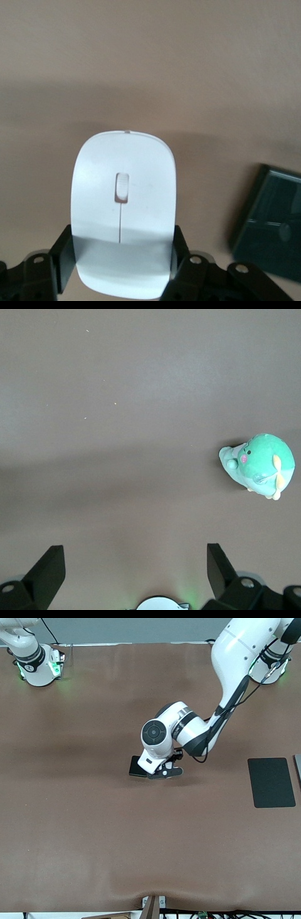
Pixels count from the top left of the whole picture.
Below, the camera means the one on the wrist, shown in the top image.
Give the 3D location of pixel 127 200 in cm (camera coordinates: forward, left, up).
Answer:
(12.2, 1.2, -2.5)

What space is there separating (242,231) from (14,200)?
20.2 cm

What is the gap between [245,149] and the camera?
7.23 inches

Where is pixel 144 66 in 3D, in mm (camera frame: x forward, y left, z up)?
(175, 4, 61)

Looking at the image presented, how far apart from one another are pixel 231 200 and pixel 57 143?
0.149m

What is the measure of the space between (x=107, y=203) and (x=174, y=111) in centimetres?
9.1

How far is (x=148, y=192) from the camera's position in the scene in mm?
122

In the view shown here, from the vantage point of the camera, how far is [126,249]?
0.419 ft

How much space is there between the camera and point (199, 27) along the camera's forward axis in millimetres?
165

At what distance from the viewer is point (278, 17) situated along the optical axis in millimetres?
159

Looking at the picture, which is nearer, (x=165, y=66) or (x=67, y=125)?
(x=165, y=66)

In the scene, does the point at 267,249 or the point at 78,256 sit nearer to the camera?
the point at 78,256

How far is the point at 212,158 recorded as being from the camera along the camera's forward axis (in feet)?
0.618

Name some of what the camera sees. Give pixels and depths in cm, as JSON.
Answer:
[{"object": "white mouse", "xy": [122, 208], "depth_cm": 12.3}]

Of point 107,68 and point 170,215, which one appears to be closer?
point 170,215

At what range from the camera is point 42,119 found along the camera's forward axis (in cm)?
19.5

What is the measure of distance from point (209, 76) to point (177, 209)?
4.21 inches

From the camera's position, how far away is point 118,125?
18.9 cm
